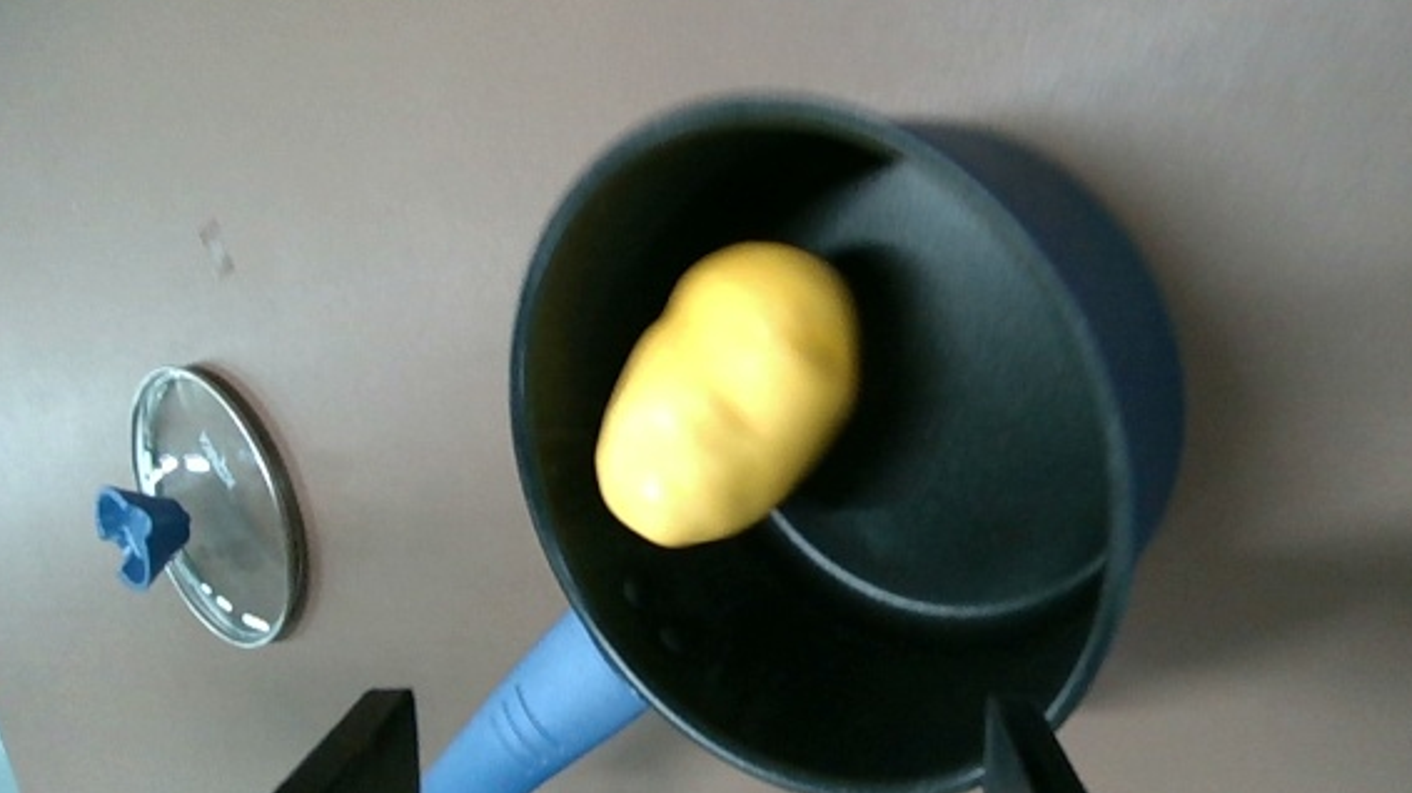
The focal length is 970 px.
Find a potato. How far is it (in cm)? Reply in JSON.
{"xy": [724, 395], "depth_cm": 25.8}
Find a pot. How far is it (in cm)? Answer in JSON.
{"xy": [969, 487], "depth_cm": 28.3}
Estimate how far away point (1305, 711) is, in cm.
25.5
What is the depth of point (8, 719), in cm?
90.7
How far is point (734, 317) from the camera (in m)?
0.259
